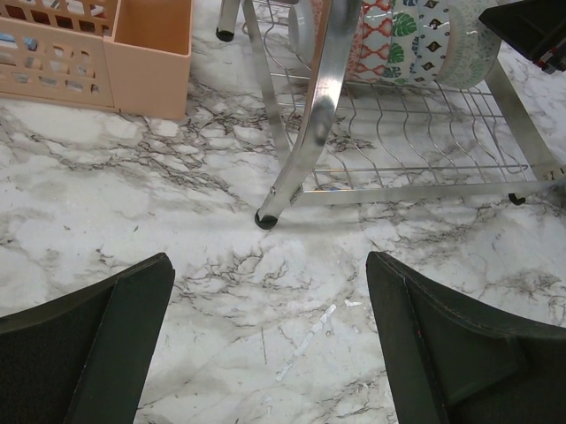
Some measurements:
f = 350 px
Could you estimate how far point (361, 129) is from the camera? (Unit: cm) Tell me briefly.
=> 45.5 cm, roughly.
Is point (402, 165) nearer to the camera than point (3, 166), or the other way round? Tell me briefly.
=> Going with point (3, 166).
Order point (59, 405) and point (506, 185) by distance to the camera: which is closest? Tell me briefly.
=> Point (59, 405), I think.
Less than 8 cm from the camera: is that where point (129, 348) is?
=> No.
